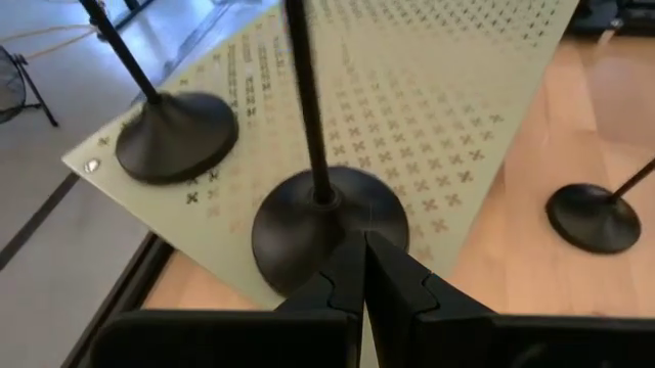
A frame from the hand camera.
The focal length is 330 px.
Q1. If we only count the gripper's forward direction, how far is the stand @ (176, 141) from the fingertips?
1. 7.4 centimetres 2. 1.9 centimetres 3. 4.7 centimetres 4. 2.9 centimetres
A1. 1. 7.4 centimetres

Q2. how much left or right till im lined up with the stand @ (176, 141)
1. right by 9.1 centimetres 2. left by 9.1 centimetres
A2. 2. left by 9.1 centimetres

